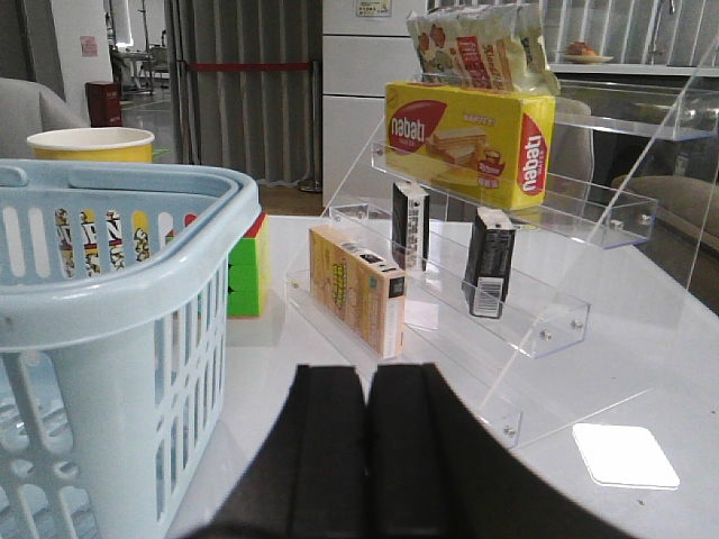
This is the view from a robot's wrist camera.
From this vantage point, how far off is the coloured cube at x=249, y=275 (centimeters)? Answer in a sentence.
The coloured cube at x=249, y=275 is at a depth of 56.2 cm.

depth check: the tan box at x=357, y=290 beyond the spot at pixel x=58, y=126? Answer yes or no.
No

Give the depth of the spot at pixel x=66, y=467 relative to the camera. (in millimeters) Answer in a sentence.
The estimated depth of the spot at pixel x=66, y=467 from the camera is 253 mm.

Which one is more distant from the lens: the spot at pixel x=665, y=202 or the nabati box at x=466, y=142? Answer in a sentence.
Of the spot at pixel x=665, y=202 and the nabati box at x=466, y=142, the camera is farther from the nabati box at x=466, y=142.

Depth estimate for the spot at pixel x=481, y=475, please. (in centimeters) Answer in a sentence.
From where the picture was taken, the spot at pixel x=481, y=475 is about 8.1 cm away.

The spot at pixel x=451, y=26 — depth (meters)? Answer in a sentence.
The range from the camera to the spot at pixel x=451, y=26 is 0.513 m.

